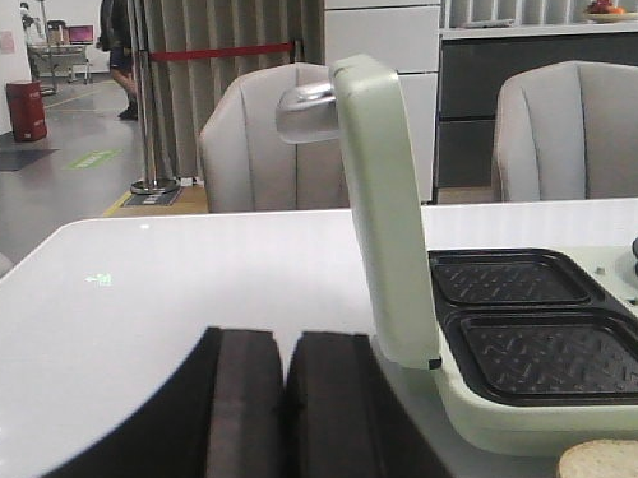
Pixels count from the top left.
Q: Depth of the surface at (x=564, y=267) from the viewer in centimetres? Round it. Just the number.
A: 56
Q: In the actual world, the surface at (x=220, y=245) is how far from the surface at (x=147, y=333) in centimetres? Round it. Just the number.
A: 25
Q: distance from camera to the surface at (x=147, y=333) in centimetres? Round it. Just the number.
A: 59
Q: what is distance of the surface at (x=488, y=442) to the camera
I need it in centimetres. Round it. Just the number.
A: 37
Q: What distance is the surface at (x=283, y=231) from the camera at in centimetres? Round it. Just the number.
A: 87
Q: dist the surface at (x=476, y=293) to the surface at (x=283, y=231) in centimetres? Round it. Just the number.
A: 40
